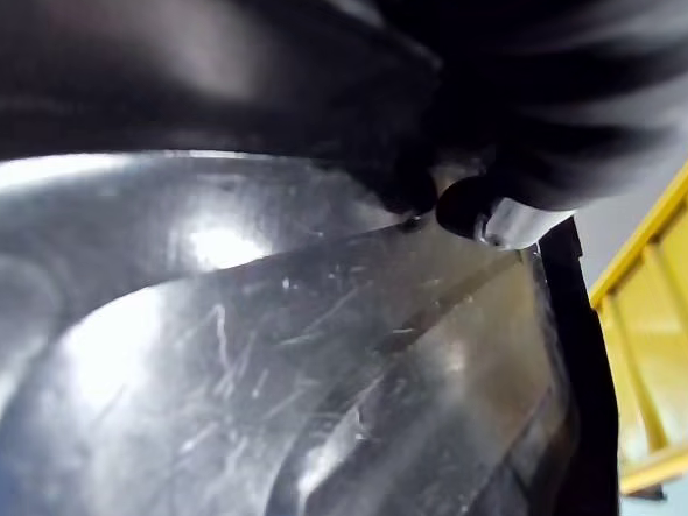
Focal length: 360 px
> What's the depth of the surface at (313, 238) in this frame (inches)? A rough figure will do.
3 in
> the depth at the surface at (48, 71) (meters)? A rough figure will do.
0.05 m
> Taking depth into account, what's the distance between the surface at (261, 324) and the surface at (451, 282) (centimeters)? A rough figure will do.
6 cm
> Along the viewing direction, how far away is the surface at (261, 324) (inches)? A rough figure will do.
3 in
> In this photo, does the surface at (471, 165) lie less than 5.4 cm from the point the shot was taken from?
No
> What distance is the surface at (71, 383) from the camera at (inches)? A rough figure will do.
2 in
